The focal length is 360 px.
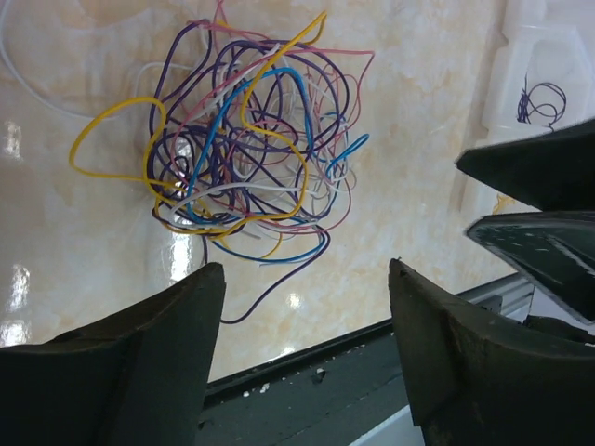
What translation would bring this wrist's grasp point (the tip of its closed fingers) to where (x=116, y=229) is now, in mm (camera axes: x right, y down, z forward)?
(-107, -16, 56)

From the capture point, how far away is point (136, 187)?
208 millimetres

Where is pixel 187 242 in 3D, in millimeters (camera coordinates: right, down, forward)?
(-75, 12, 236)

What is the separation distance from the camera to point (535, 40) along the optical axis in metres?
0.433

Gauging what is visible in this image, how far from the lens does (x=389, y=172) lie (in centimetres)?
36.6

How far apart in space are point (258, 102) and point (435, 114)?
0.237m

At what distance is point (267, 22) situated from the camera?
0.244m

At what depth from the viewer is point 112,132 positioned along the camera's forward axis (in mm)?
195

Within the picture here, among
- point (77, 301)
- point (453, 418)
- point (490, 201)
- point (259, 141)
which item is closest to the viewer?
point (453, 418)

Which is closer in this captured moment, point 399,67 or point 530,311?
point 399,67

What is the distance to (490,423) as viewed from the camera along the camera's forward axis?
68 millimetres

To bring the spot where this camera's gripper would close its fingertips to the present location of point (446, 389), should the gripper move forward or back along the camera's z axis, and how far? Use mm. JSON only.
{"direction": "back", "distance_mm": 62}

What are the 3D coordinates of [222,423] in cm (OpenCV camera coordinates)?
(-6.2, 15.5, 28.0)

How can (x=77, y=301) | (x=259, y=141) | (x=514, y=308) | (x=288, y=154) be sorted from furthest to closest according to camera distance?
(x=514, y=308) > (x=288, y=154) > (x=259, y=141) > (x=77, y=301)

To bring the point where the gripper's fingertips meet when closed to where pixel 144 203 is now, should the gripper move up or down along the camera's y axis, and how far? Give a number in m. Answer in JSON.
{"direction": "up", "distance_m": 0.031}

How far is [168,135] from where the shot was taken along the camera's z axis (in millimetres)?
214

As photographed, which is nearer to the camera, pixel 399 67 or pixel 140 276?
pixel 140 276

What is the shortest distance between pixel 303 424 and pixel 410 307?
0.925ft

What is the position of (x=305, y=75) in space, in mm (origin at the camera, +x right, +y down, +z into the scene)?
(2, -112, 274)

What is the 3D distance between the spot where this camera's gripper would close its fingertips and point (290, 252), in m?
0.149

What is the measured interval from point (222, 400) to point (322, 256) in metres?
0.141

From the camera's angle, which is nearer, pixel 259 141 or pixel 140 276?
pixel 140 276

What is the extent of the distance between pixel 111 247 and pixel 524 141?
252mm

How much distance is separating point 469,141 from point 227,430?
42.7 centimetres

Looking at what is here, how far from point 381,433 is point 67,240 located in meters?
0.425

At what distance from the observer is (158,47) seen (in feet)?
0.661

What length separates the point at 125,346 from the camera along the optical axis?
7.1 centimetres
